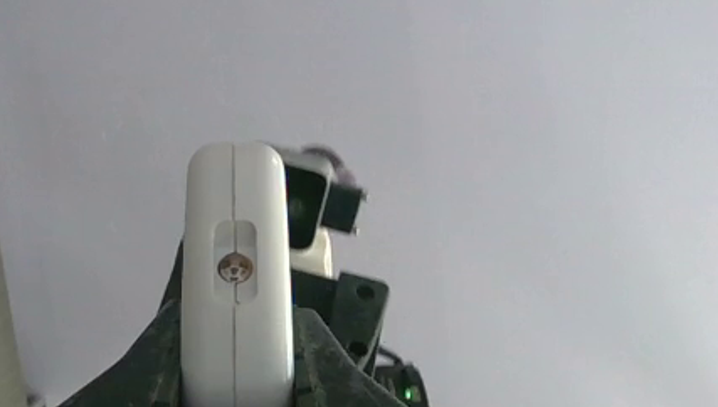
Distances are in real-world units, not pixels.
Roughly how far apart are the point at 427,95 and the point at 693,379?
0.469 m

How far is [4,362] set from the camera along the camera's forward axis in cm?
74.2

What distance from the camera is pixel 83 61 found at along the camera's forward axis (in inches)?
31.23

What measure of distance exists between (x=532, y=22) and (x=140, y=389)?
838 mm

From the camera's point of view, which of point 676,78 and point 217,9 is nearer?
point 217,9

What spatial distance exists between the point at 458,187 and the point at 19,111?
0.513m

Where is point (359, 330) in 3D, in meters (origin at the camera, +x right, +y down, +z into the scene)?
(-0.001, 0.052, 0.298)

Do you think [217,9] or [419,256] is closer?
[217,9]

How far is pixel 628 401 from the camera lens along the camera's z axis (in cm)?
92.1

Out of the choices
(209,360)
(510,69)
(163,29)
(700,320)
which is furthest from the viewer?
(700,320)

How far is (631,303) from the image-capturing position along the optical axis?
0.911 metres

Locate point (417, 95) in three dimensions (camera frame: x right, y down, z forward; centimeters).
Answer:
(6.3, -12.3, 85.4)

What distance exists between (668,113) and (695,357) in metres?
0.293

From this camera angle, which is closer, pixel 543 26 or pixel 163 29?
pixel 163 29

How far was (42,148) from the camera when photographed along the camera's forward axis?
792 mm

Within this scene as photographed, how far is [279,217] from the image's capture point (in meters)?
0.117

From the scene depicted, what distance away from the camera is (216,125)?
32.36 inches

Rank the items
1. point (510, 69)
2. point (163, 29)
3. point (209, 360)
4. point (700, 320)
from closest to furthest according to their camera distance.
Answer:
point (209, 360), point (163, 29), point (510, 69), point (700, 320)

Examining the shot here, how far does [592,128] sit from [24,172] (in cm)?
65.8

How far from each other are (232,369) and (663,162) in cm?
88.1

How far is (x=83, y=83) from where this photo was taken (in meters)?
0.795

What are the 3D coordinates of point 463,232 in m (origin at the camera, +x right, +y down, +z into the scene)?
(0.117, 0.035, 0.875)

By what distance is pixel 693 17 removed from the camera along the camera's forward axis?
2.930ft
